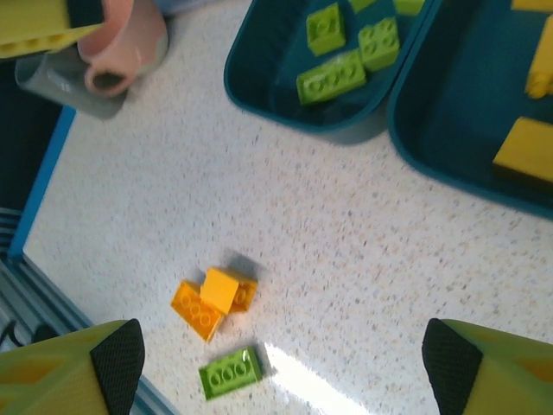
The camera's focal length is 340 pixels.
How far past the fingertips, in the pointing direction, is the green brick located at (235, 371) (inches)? 5.7 inches.
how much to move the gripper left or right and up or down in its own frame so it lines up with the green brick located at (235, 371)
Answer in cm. It's 4.1 centimetres to the left and 19.8 centimetres down in the gripper's frame.
